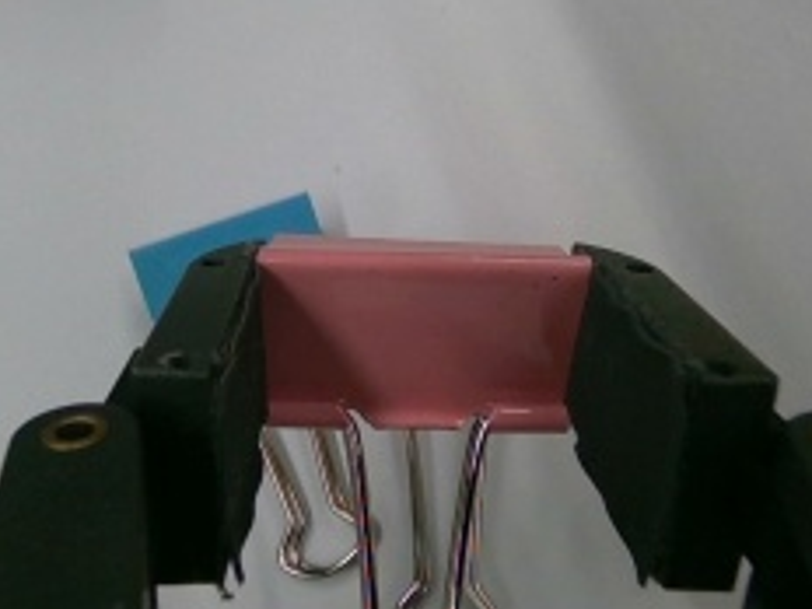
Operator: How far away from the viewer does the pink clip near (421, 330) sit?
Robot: About 81 millimetres
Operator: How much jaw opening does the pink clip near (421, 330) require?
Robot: About 20 millimetres
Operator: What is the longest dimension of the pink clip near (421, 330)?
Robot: About 33 millimetres
